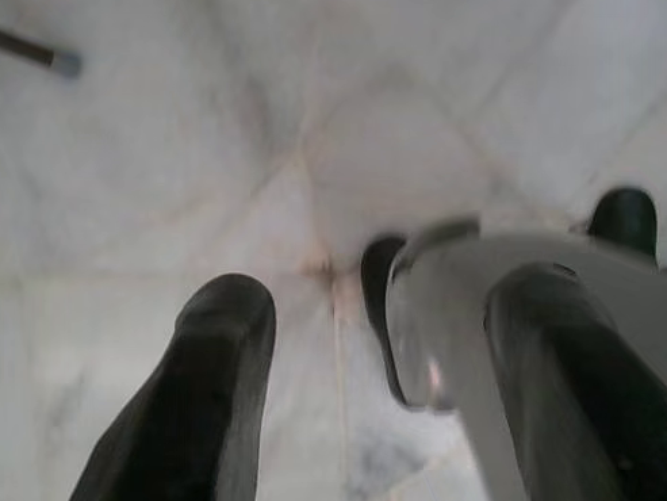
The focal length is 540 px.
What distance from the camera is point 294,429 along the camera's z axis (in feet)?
2.059

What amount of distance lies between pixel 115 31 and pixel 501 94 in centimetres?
40.9

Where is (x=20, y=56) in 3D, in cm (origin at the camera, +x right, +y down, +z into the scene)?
(-30.7, -19.1, 54.8)

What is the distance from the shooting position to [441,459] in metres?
0.622

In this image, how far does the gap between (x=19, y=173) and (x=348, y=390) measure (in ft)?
1.438

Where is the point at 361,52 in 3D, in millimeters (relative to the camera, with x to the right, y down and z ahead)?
(31, -205, 576)

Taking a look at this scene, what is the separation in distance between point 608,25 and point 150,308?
22.65 inches

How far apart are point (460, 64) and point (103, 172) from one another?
1.310ft

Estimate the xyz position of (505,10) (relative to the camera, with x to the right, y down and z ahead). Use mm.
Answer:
(177, -245, 567)

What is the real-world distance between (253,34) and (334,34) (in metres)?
0.084

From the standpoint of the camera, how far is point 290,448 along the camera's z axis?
0.631m

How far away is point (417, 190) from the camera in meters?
0.591

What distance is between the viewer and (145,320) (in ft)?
2.040

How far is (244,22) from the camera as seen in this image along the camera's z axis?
57.6 cm

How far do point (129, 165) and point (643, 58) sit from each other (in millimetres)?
554

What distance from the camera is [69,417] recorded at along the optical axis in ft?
2.111

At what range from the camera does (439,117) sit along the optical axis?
1.908ft

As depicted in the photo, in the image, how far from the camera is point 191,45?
22.88 inches
